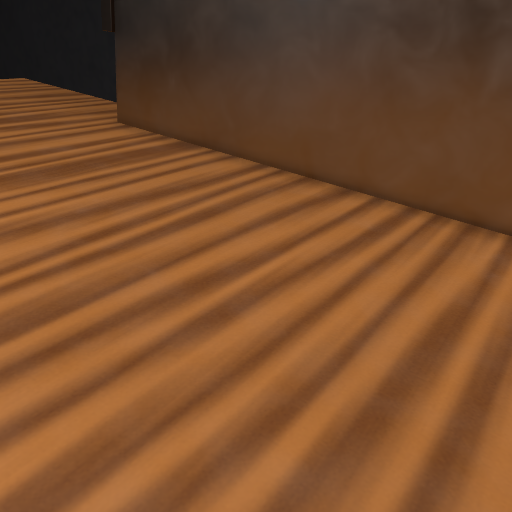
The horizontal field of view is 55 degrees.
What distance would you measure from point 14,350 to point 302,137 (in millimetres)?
490

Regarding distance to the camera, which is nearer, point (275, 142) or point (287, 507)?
point (287, 507)

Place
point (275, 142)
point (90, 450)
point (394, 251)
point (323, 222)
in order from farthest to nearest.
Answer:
point (275, 142) → point (323, 222) → point (394, 251) → point (90, 450)

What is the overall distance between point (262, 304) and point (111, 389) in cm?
14.0

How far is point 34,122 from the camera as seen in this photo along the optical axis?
2.712ft

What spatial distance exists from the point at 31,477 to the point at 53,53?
288.3 cm

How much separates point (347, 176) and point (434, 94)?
0.151 metres

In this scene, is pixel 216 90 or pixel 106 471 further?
pixel 216 90

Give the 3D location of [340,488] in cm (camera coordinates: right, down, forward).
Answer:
(4.2, 11.6, 24.3)

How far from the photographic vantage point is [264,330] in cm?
35.6

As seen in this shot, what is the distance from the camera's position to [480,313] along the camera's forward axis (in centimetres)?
40.8

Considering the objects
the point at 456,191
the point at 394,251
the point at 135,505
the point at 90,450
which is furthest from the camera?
the point at 456,191

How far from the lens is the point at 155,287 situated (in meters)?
0.394

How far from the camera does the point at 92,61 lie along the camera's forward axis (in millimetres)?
2502

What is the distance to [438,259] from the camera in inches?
19.51

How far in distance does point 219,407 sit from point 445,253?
329 mm

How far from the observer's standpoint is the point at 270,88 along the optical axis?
688mm

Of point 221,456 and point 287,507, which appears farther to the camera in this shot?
point 221,456

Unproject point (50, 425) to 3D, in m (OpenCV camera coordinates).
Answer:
(-0.110, 0.091, 0.260)

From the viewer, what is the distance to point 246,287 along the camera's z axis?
40.9 cm

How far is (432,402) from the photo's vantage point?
1.002 feet

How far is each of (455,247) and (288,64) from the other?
332 millimetres

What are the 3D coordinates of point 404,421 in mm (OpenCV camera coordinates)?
(88, 98, 289)
